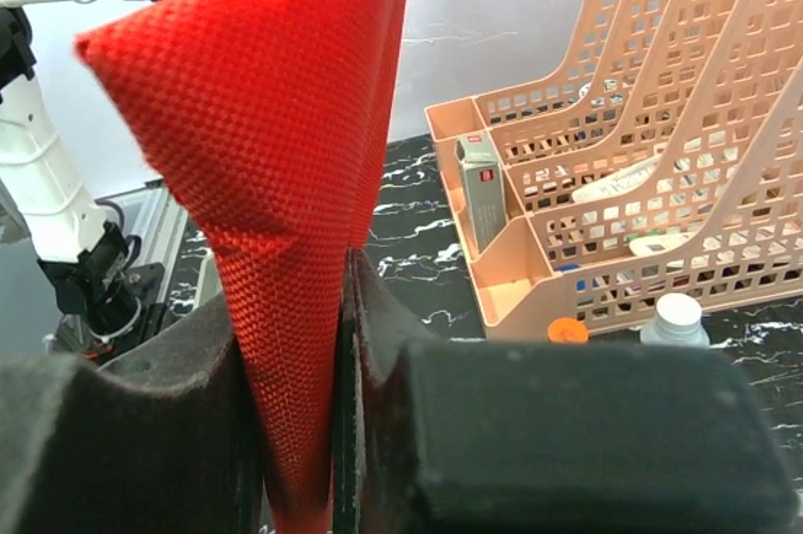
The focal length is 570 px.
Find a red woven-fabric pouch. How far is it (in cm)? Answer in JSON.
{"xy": [249, 83], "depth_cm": 6.3}
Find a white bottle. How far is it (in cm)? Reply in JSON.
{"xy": [675, 324], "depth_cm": 40.4}
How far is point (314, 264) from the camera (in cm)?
7.9
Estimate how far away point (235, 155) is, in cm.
6.4
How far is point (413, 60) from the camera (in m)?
0.824
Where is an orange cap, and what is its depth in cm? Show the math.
Position in the image: (572, 327)
Endpoints: (548, 330), (587, 330)
Span in pixels = 587 - 548 = 39 px
True span ~ 2.8 cm
Distance = focal length * true span / span in pixels = 570 * 2.8 / 39 = 40.9 cm
